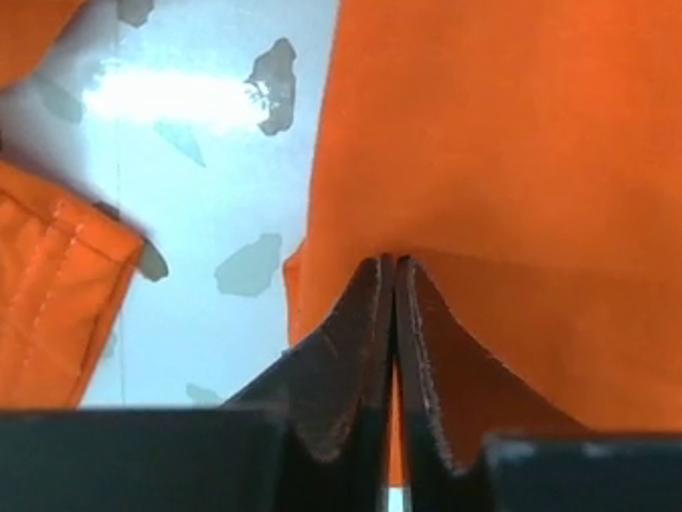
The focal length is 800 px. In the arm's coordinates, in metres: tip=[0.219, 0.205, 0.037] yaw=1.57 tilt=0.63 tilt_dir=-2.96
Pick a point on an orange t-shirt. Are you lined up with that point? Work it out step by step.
Orange t-shirt: at (680, 79)
Going straight down, the gripper lands at: (413, 234)
Error right in the image ≈ 0.046 m
Error up in the image ≈ 0.040 m
Image right, in the arm's axes = (cos(yaw), sin(yaw)) = (cos(1.57), sin(1.57)) = (0.001, 1.000)
Image up, in the arm's axes = (-sin(yaw), cos(yaw)) = (-1.000, 0.001)
Move = error right × image right + error up × image up = 0.046 × (0.001, 1.000) + 0.040 × (-1.000, 0.001) = (-0.040, 0.046) m
Target = tip + move = (0.219, 0.205) + (-0.040, 0.046) = (0.179, 0.251) m
Distance to move = √((-0.040)² + 0.046²) = 0.061 m
Lined up (within 0.02 m)? 0.061 ≥ 0.02, so no
